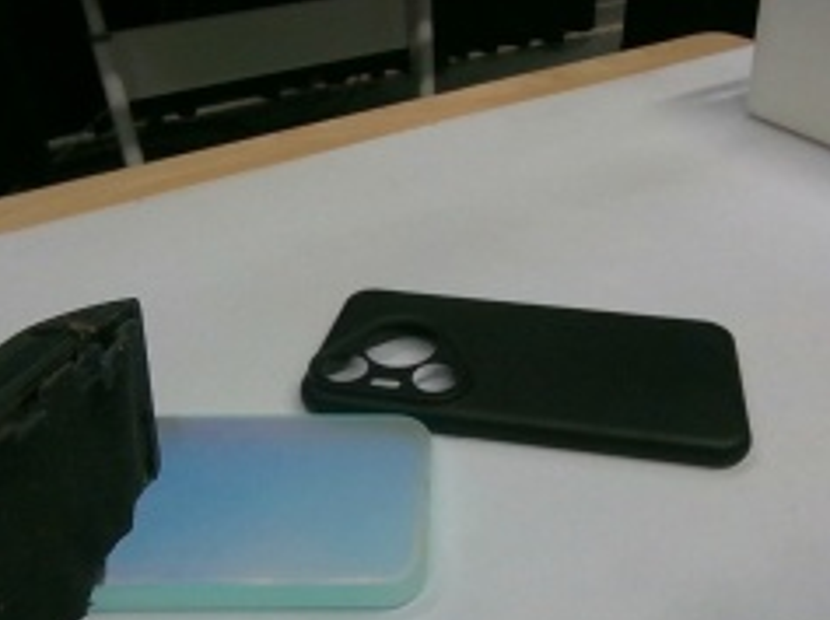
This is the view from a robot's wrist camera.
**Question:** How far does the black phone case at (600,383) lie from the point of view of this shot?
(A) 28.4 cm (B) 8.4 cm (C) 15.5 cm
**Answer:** A

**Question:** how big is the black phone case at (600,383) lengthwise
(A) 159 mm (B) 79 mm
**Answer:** A

